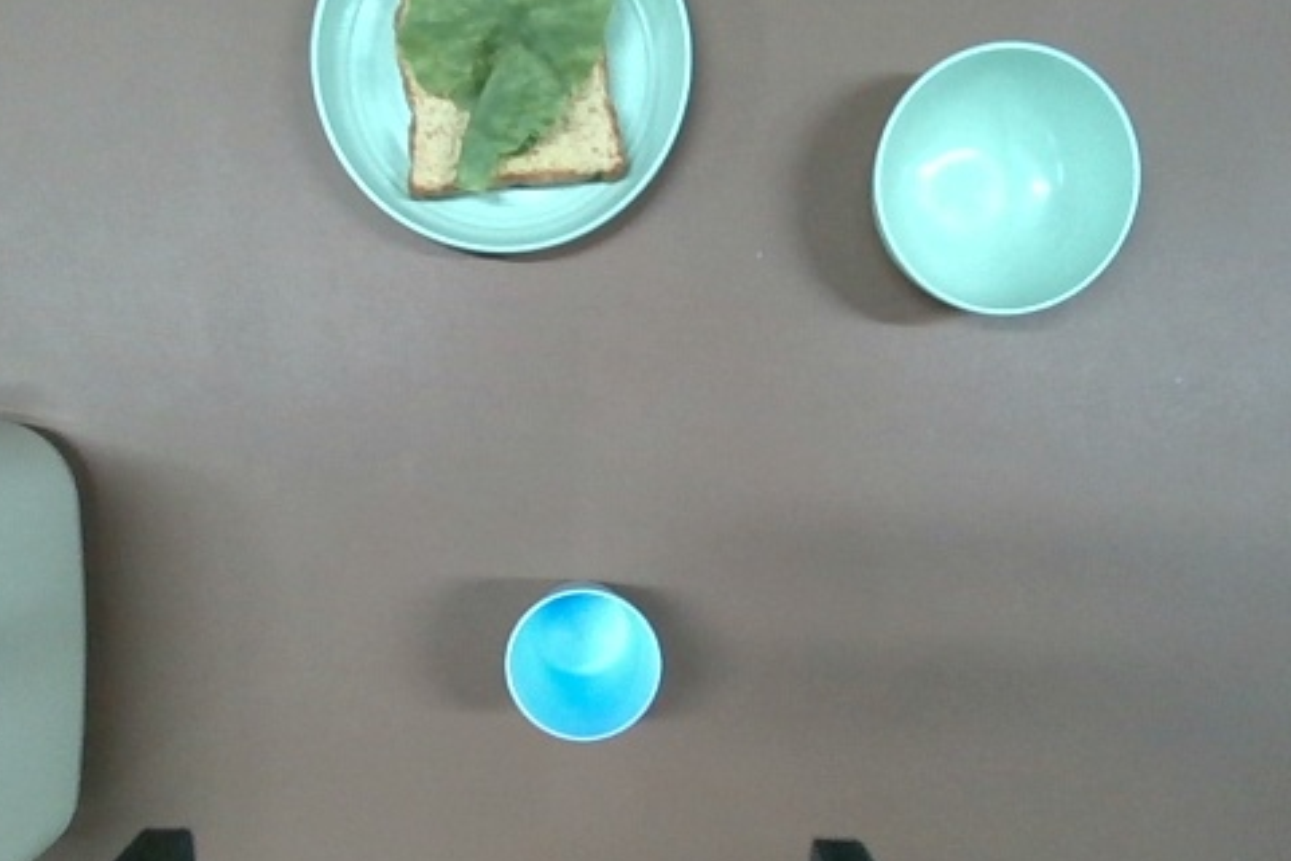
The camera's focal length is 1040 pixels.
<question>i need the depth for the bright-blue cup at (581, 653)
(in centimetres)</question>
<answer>58.4</answer>
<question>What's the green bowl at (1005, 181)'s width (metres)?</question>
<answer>0.134</answer>
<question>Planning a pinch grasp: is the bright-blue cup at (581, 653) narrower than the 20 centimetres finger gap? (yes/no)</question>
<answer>yes</answer>
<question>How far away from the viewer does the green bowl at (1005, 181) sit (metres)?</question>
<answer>0.565</answer>
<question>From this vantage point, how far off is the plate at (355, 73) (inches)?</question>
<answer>21.9</answer>
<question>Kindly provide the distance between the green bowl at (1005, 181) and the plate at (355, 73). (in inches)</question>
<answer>14.0</answer>
